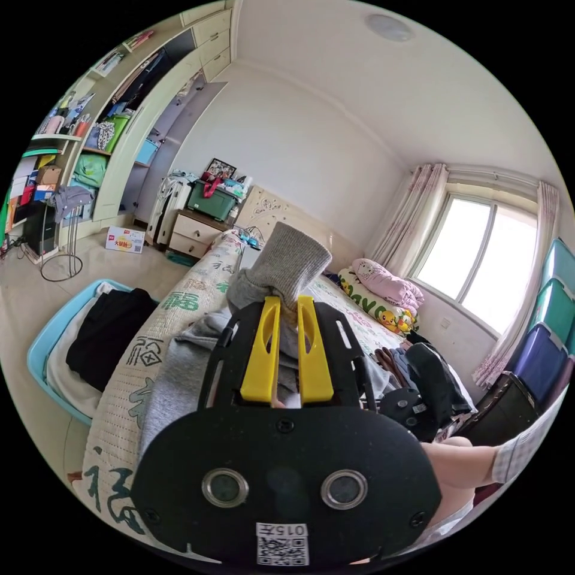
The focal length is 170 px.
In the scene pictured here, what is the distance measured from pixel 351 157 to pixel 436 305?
8.368ft

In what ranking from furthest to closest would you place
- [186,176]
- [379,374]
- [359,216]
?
[359,216]
[186,176]
[379,374]

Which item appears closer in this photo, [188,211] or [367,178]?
[188,211]

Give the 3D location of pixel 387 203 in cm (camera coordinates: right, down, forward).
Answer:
(181.4, -163.3, 253.9)

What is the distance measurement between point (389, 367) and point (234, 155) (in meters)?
2.833

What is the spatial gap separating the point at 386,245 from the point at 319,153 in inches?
70.45

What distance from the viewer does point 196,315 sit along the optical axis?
1.313 ft

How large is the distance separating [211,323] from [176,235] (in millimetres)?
1734

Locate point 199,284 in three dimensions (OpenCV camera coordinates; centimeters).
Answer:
(-33.2, -2.8, 56.7)

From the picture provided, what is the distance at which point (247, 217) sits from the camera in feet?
6.961

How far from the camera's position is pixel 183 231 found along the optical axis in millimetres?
1555

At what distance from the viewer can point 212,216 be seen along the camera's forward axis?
6.081 feet

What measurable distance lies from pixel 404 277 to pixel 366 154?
215.5cm

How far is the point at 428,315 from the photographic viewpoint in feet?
5.404

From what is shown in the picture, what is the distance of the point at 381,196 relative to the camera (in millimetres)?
2462

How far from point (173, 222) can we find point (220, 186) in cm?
69.1

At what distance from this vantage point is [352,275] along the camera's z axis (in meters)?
2.101

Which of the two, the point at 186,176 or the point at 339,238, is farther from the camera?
the point at 339,238

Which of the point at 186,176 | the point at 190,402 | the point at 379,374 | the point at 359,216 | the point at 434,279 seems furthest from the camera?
the point at 359,216

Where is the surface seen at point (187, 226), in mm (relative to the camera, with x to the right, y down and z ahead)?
(-1101, -717, 1543)

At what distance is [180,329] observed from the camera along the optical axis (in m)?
0.329

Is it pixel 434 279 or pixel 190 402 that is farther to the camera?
pixel 434 279

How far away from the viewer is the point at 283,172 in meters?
2.078
